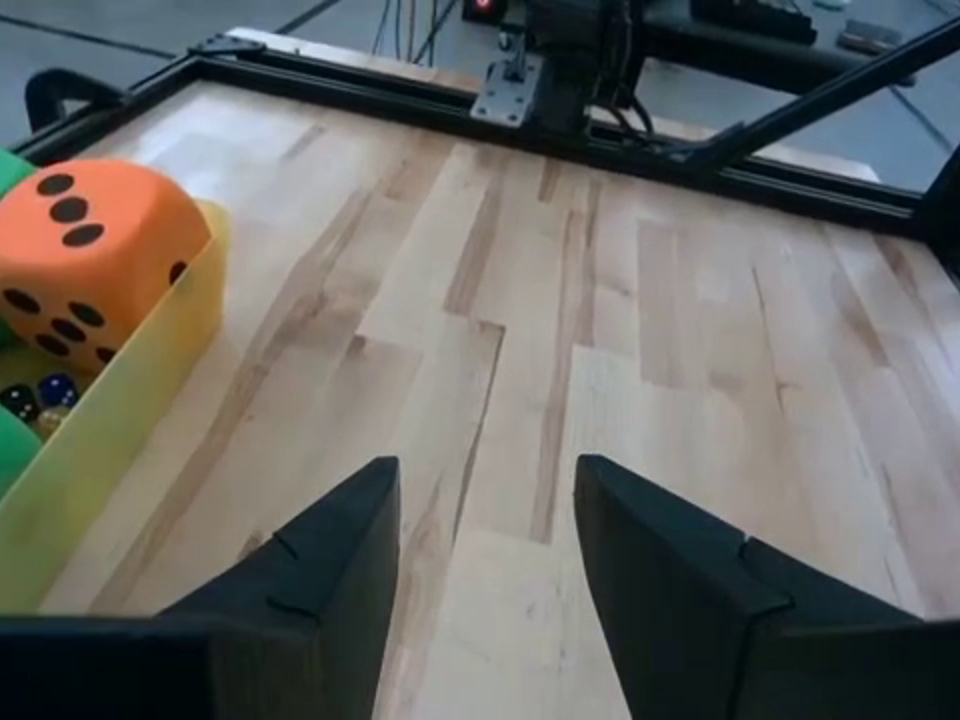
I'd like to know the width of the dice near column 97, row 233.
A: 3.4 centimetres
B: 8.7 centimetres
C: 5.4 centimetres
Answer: B
